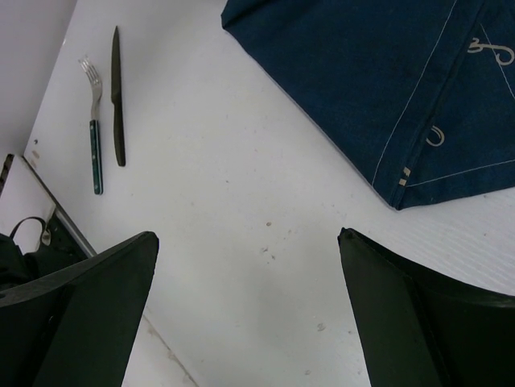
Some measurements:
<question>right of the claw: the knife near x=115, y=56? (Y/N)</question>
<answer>N</answer>
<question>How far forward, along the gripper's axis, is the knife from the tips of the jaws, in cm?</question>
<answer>38.4cm</answer>
